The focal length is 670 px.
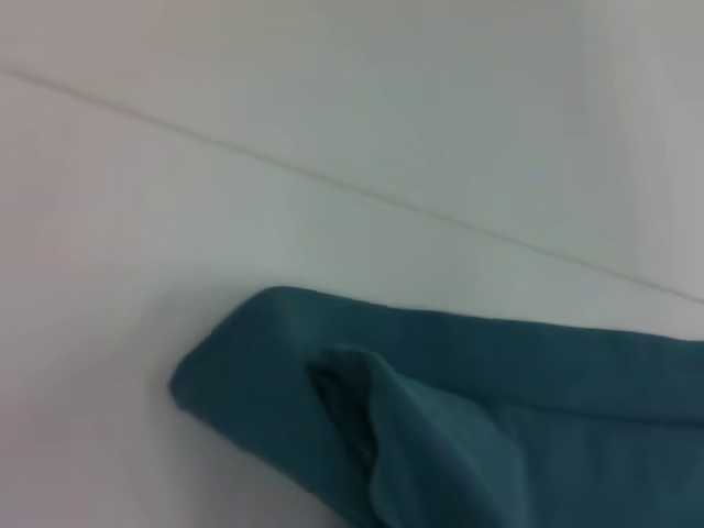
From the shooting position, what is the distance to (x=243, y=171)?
34.7cm

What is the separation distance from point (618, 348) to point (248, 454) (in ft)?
0.833

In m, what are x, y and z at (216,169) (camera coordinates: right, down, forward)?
(-0.065, -0.050, 0.339)

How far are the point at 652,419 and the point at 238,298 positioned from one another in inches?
10.07

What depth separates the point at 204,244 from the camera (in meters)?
0.312

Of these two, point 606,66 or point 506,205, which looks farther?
point 606,66

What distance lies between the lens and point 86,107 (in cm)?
32.0

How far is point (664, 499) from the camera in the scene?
0.365 m

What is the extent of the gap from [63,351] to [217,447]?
0.228 feet

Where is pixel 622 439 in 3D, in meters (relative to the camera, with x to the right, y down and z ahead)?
(0.152, 0.094, 0.372)

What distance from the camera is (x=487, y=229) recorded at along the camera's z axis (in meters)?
0.418

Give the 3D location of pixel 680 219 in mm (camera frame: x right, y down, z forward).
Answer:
(268, -39, 540)

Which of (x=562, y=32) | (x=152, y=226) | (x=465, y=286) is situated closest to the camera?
(x=152, y=226)

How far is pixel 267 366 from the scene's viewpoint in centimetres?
29.4

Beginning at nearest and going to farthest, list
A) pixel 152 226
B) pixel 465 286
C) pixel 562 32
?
pixel 152 226, pixel 465 286, pixel 562 32

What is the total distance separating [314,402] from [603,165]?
1.134 feet

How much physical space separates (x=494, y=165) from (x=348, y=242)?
0.153m

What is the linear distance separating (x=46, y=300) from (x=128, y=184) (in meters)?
0.070

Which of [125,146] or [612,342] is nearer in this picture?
[125,146]

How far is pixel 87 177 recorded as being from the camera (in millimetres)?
301

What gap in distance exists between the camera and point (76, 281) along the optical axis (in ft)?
0.898

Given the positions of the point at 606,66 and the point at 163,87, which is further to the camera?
the point at 606,66

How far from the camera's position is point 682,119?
644 mm
